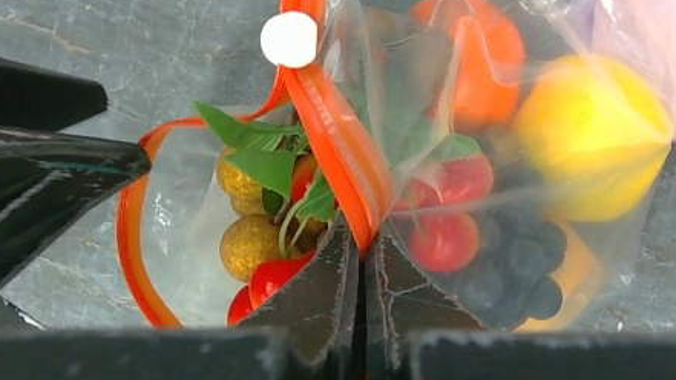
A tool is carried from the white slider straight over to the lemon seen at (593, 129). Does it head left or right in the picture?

right

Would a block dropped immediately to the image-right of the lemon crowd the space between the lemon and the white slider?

no

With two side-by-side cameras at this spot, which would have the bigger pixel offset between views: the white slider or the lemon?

the white slider

